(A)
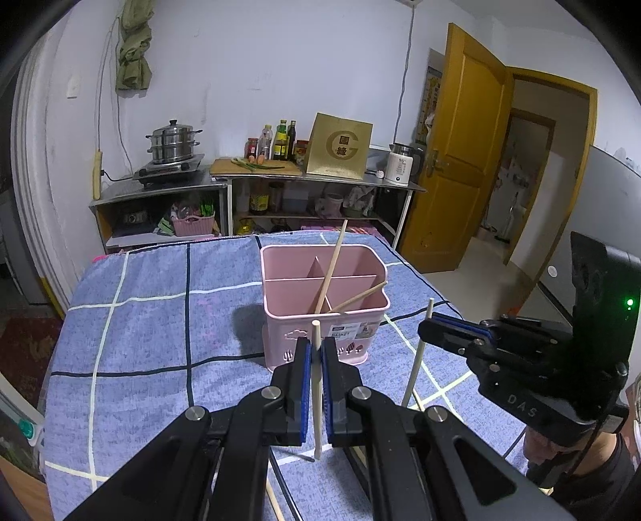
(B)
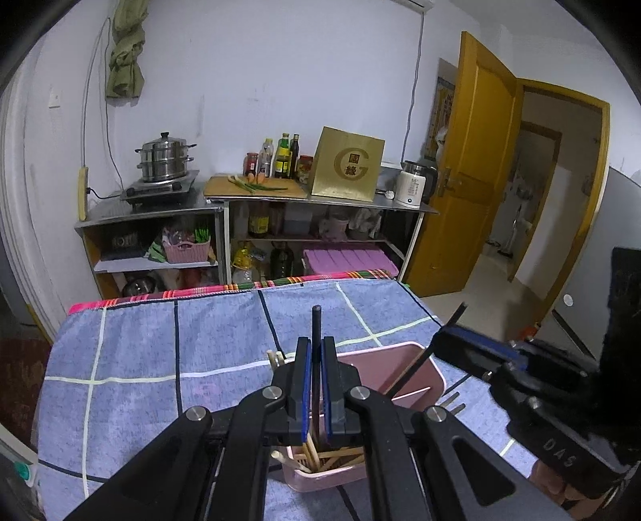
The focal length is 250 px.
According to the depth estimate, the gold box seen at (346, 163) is 38 in from the camera.
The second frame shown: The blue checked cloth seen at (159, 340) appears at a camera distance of 13 in.
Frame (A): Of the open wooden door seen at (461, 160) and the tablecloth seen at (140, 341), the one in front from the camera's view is the tablecloth.
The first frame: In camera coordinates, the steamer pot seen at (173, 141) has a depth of 36 in.
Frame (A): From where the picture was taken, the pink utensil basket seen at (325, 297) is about 12 in away.
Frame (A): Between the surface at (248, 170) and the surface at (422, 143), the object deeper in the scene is the surface at (422, 143).
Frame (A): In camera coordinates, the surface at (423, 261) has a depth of 71 in.
